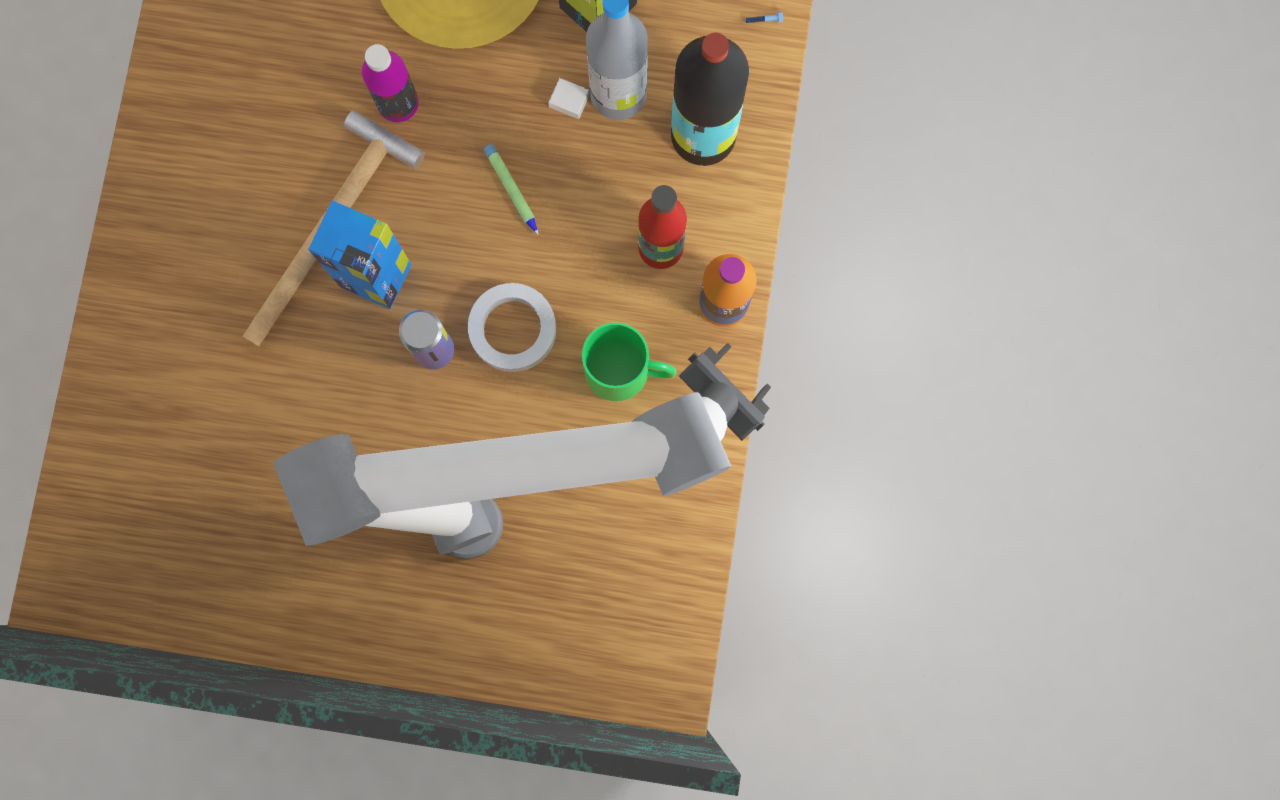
line length the mug @ (619, 362) to the spot at (325, 175): 1.5 feet
distance from camera to the mug @ (619, 362): 6.5 feet
the bottle @ (727, 290) ↔ the spot at (623, 338) distance: 0.6 feet
estimated depth of the bottle @ (727, 290): 6.0 feet
distance camera to the spot at (613, 31): 5.9 feet
